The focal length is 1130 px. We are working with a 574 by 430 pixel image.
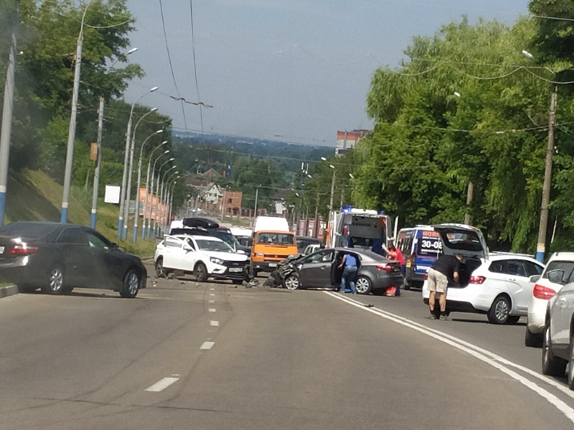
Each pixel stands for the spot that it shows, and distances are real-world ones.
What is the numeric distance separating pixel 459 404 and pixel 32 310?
10188 mm

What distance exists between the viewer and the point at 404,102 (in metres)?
65.7

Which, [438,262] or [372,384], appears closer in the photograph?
[372,384]

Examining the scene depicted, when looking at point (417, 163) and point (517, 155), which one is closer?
point (517, 155)

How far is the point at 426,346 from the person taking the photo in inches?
664

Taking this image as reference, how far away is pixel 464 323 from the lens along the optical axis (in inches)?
962

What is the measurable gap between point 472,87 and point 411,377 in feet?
152

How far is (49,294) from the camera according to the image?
23.3m

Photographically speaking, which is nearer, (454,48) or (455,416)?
(455,416)

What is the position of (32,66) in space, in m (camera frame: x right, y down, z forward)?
(-11.69, -6.85, 52.19)

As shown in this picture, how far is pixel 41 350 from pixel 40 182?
6042 cm

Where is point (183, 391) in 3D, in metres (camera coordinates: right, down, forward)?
(-0.96, 1.63, 10.47)

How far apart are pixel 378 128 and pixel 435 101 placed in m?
6.11

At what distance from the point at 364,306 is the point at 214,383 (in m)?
16.4

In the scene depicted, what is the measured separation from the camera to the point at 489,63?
187 feet

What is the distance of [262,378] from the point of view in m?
11.9

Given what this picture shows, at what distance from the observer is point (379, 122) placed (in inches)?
2734

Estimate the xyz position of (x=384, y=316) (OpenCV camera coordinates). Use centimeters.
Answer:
(207, 216, 2402)

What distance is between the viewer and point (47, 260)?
22829mm

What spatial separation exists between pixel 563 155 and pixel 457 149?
1257 cm

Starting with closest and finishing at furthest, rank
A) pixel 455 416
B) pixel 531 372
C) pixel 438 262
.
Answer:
pixel 455 416 < pixel 531 372 < pixel 438 262

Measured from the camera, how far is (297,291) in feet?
114

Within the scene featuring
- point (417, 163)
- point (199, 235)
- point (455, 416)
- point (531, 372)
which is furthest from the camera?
point (417, 163)
